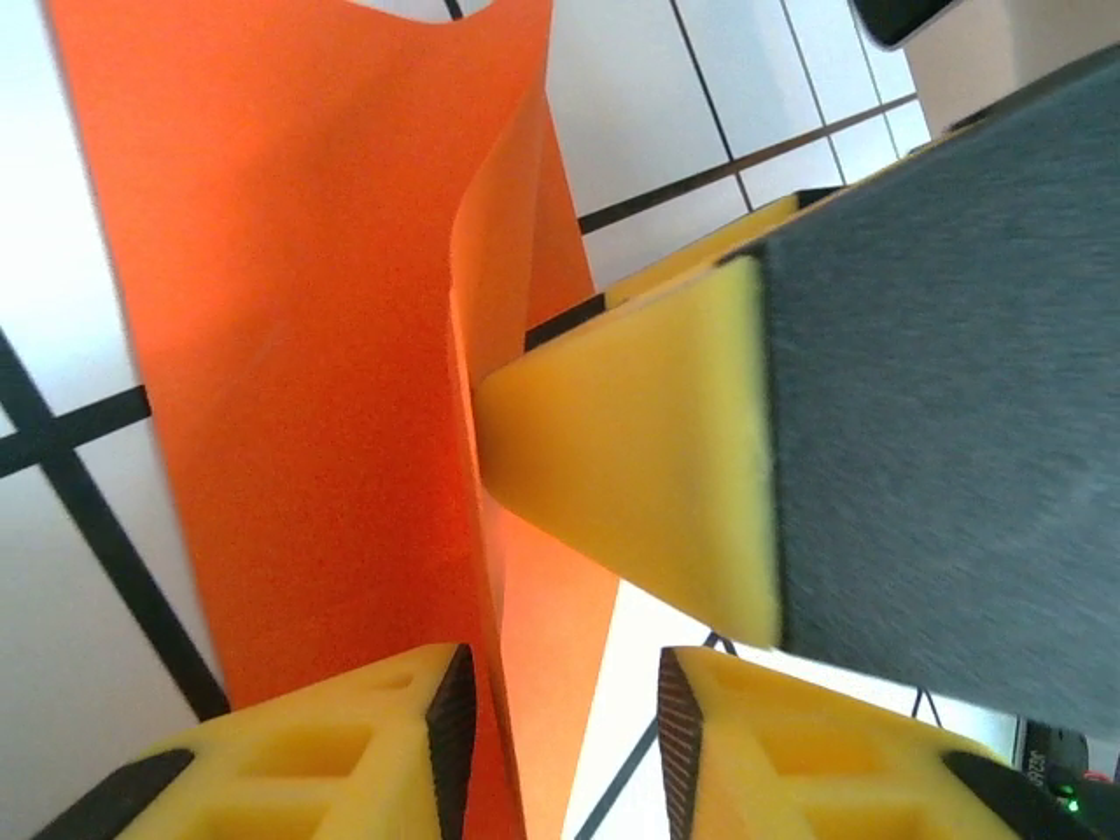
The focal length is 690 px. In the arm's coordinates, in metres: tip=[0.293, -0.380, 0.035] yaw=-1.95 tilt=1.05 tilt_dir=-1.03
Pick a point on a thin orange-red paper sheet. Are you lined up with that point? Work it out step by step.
Thin orange-red paper sheet: at (336, 205)
Going straight down, the gripper lands at: (567, 676)
Error right in the image: about -0.029 m
Error up in the image: about 0.071 m
Image right, in the arm's axes = (cos(yaw), sin(yaw)) = (cos(-1.95), sin(-1.95)) = (-0.370, -0.929)
Image up, in the arm's axes = (-sin(yaw), cos(yaw)) = (0.929, -0.370)
Move = error right * image right + error up * image up = -0.029 * (-0.370, -0.929) + 0.071 * (0.929, -0.370) = (0.077, 0.001) m
Goal = tip + move = (0.293, -0.380) + (0.077, 0.001) = (0.370, -0.379) m
Length of the move = sqrt(0.077^2 + 0.001^2) = 0.077 m
Lined up (within 0.02 m)? 0.077 >= 0.02, so no
